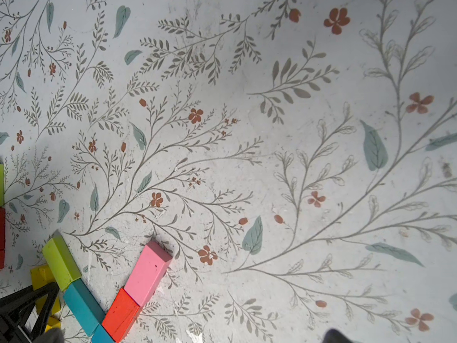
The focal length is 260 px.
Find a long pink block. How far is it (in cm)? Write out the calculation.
Location: (153, 261)
Edges: (133, 299), (161, 248)
Size in pixels = √((161 − 133)² + (299 − 248)²) = 58 px
Real size ≈ 6.4 cm
Depth = focal length × real size / size in pixels = 260 × 6.4 / 58 = 28.7 cm
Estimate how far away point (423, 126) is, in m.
0.175
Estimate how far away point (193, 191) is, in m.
0.256
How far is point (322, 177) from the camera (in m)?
0.204
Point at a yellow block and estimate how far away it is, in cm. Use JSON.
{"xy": [41, 272], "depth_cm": 34.5}
